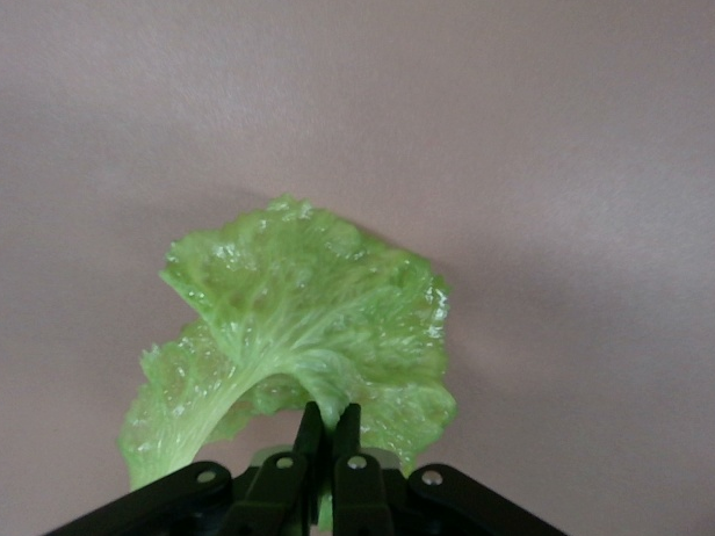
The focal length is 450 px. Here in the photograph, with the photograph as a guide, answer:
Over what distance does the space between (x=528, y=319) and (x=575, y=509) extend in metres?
0.116

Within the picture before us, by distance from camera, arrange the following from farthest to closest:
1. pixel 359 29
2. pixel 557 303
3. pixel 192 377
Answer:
1. pixel 557 303
2. pixel 359 29
3. pixel 192 377

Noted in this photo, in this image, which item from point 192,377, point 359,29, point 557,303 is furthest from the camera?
point 557,303

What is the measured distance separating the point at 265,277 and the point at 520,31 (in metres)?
0.158

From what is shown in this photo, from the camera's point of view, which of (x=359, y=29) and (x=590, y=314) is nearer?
(x=359, y=29)

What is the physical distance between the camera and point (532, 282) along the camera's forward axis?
223 millimetres

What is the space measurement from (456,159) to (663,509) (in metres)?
0.225

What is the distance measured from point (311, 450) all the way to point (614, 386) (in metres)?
0.181

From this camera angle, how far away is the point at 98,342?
0.762ft

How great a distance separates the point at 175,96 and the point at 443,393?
0.586 feet

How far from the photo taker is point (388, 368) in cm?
16.9

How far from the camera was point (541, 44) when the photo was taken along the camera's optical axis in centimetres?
20.3

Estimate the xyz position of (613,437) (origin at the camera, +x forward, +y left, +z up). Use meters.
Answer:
(0.237, -0.138, -0.092)

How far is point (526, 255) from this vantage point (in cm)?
22.1

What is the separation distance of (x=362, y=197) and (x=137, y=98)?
11.5 centimetres

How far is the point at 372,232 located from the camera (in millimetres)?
219

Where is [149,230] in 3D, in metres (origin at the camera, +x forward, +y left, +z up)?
(0.221, 0.102, 0.018)

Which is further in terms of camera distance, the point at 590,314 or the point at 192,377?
the point at 590,314

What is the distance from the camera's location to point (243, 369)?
15.8 centimetres

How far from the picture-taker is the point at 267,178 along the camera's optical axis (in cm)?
21.6

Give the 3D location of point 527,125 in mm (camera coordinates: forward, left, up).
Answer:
(210, -79, 66)

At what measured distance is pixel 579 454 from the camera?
0.785ft

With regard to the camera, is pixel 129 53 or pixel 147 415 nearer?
pixel 147 415
